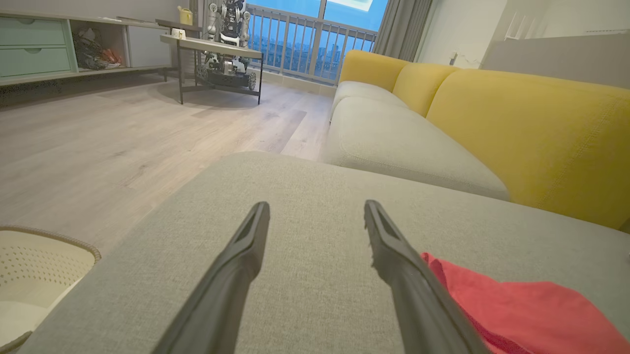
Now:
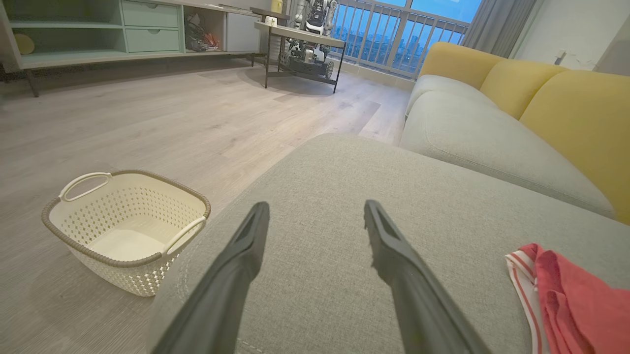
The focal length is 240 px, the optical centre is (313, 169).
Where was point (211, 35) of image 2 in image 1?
[111, 50]
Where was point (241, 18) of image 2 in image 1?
[144, 32]
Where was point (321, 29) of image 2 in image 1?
[237, 40]
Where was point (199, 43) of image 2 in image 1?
[95, 60]
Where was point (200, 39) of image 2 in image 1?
[97, 56]
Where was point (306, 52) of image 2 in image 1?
[225, 64]
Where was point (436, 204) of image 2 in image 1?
[338, 221]
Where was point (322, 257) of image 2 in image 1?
hidden
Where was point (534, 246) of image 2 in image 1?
[425, 255]
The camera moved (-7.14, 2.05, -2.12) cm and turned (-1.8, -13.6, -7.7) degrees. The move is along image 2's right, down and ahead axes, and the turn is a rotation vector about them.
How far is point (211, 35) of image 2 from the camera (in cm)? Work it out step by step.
In image 1: (111, 50)
Lens distortion: too large to triangulate
Depth ≈ 194.7 cm
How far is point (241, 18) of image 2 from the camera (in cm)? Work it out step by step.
In image 1: (144, 32)
Lens distortion: small
With the camera's turn undone = (144, 32) rotated by (1.8, 13.6, 7.7) degrees = (233, 22)
Disparity in x = 233 - 241 = -8 px, too small to triangulate
Depth ≈ 196.8 cm
